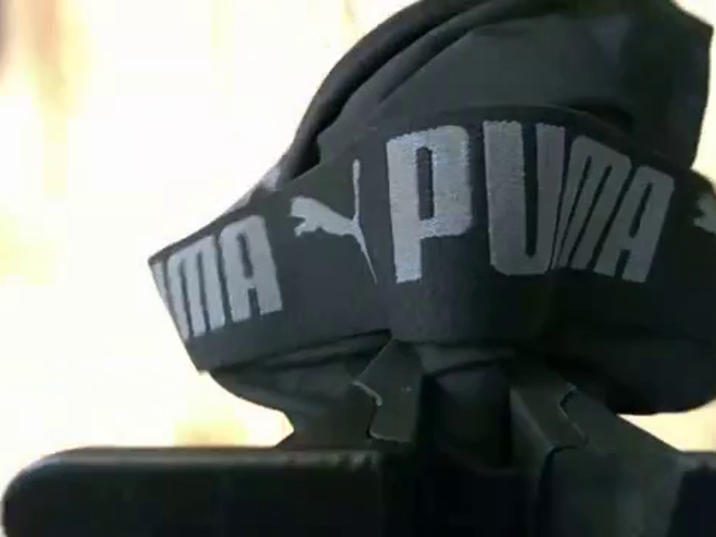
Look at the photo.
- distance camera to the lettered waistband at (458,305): 8.7 cm
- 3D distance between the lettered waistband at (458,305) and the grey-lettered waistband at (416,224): 1.7 cm
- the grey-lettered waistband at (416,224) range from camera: 8.9 cm
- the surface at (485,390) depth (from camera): 8.1 cm
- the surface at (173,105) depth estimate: 29.6 cm
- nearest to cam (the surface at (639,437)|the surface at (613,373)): the surface at (639,437)
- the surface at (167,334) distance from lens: 26.1 cm
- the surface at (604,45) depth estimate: 10.5 cm
